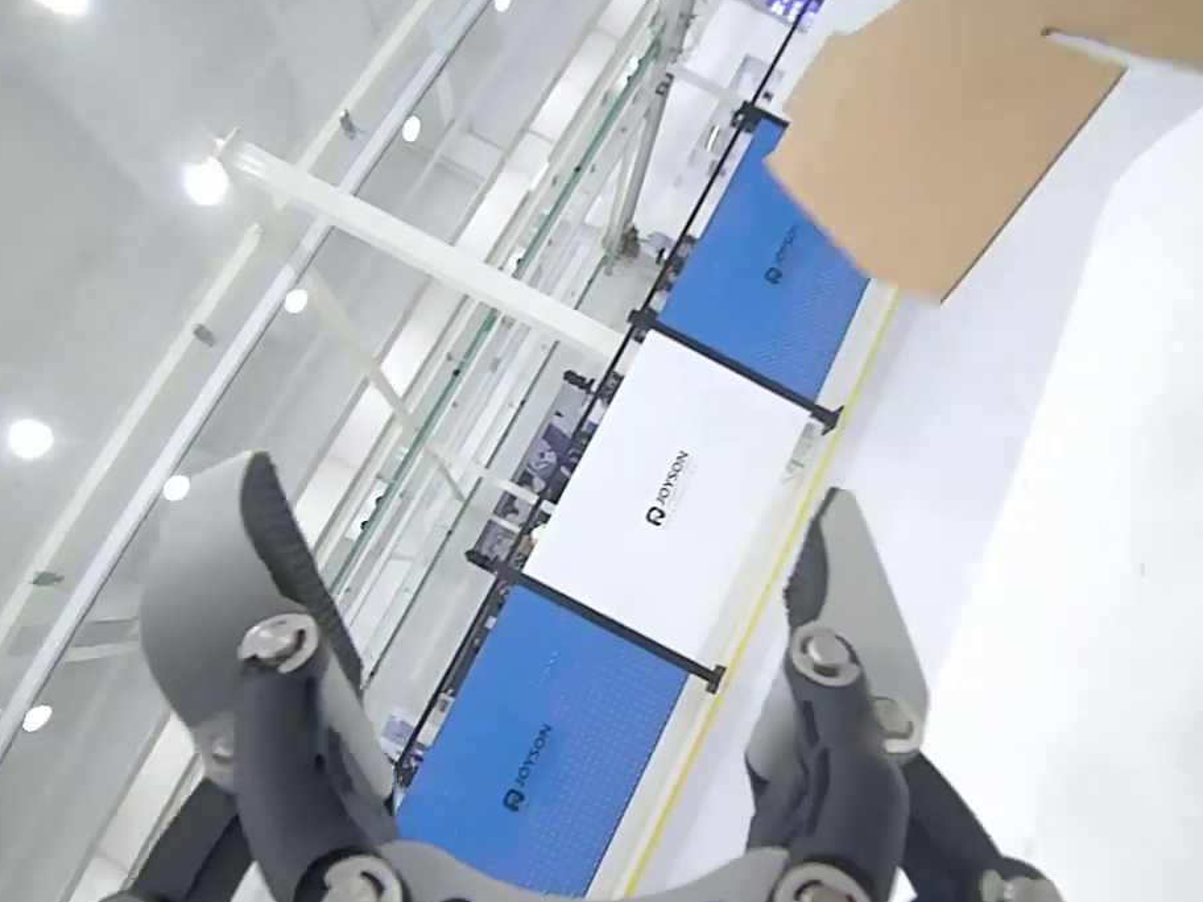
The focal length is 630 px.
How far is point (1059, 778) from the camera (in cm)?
34.4
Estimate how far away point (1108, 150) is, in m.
1.883
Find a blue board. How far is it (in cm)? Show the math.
Pixel: (529, 776)
Endpoints: (454, 706), (631, 794)
Size in the image = sqrt((631 - 454)^2 + (794 - 706)^2) = 198 px
Actual size: about 86.0 cm
Distance = focal length * actual size / size in the image = 630 * 86.0 / 198 = 273.6 cm
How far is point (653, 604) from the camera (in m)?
2.881
